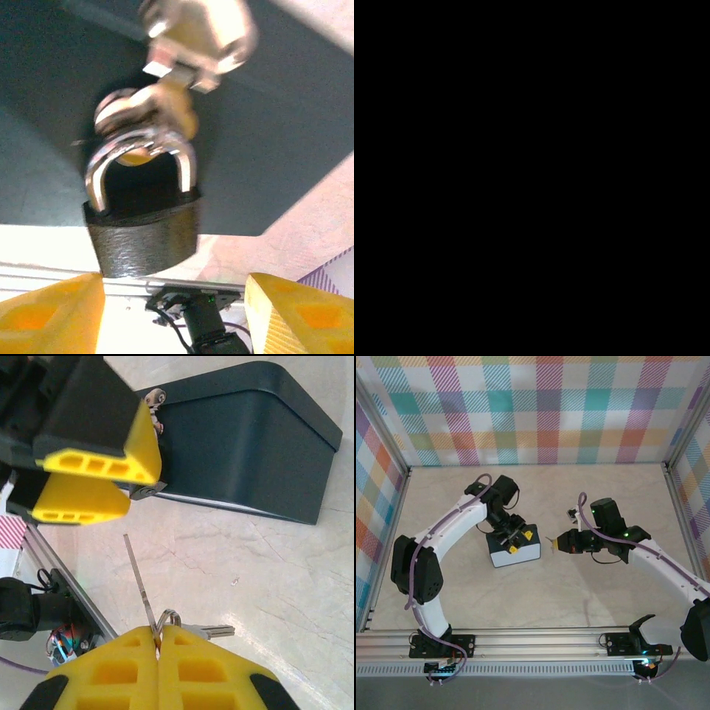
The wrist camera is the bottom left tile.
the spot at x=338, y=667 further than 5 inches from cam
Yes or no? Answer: Yes
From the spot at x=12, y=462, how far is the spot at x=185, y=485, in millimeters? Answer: Around 99 millimeters.
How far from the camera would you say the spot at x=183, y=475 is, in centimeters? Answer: The depth is 18.5 centimeters.
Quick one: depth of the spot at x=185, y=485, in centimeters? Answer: About 18.3 centimeters.
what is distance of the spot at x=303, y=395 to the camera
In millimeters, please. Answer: Around 178 millimeters.
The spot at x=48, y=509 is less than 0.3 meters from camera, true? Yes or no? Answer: Yes
